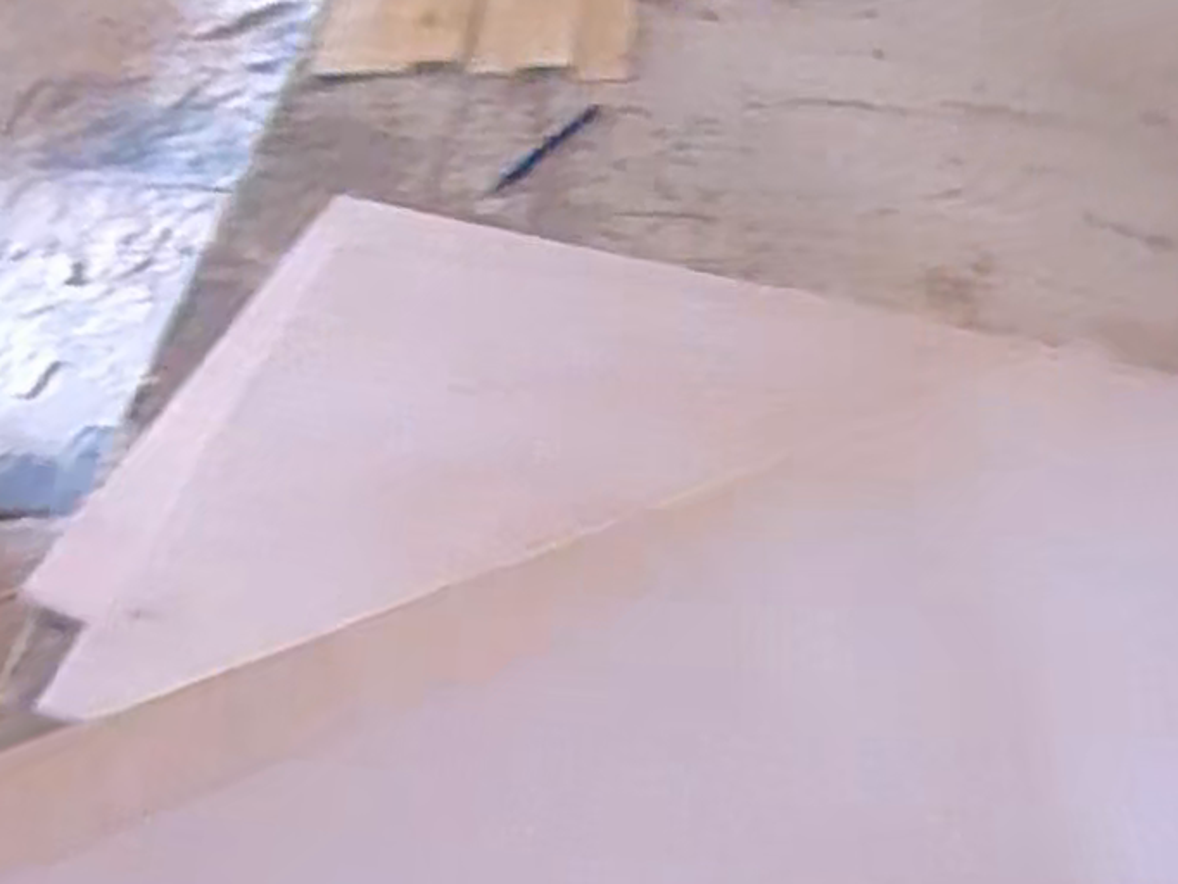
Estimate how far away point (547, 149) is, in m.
1.043
